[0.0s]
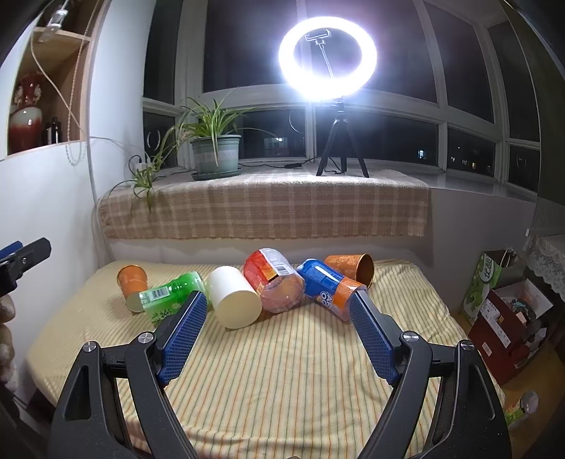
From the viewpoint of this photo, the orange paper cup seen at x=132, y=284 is 0.33 meters away.
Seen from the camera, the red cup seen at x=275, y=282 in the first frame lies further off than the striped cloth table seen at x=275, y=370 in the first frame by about 0.08 meters.
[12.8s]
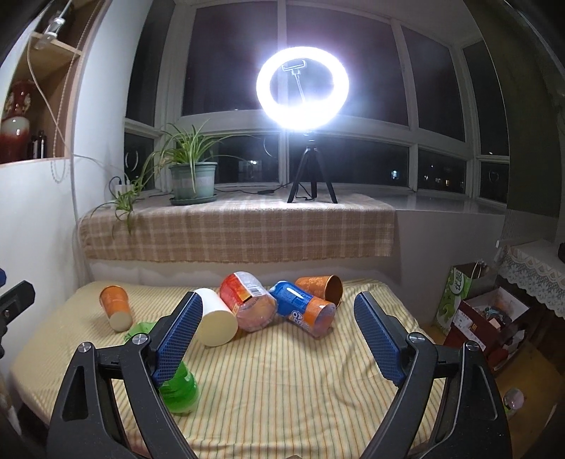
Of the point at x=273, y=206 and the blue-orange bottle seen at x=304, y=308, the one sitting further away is the point at x=273, y=206.
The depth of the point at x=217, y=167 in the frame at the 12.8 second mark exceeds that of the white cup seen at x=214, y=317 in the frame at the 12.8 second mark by 0.92 meters.
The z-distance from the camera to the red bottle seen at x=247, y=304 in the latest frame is 0.34 meters.
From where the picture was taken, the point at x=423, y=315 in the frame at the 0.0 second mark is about 0.30 meters away.
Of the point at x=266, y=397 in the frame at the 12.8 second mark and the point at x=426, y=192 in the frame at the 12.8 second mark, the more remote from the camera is the point at x=426, y=192 in the frame at the 12.8 second mark.
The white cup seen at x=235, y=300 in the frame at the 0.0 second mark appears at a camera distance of 0.30 meters.
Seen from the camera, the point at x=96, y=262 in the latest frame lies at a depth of 0.51 meters.
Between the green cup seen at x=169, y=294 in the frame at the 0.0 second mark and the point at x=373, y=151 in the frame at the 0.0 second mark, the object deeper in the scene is the point at x=373, y=151 in the frame at the 0.0 second mark.
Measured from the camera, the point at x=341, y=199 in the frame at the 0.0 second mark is 0.46 meters away.
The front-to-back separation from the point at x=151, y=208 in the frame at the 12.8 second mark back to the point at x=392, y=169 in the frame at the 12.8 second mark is 0.73 meters.
